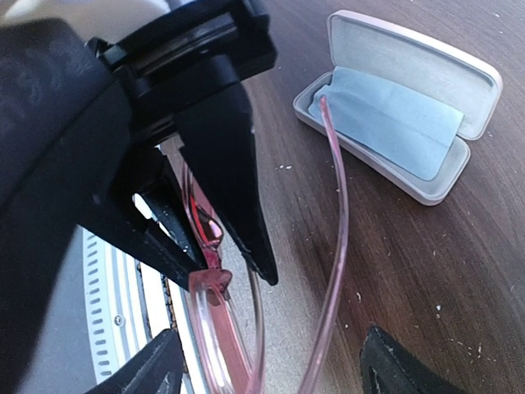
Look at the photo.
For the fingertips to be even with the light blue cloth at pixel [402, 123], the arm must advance 16 cm.
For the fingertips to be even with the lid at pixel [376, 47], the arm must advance 18 cm.
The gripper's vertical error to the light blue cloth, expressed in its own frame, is 6 cm up.
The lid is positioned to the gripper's right.
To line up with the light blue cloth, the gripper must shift right.
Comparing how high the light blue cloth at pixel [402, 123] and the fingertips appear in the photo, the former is higher.
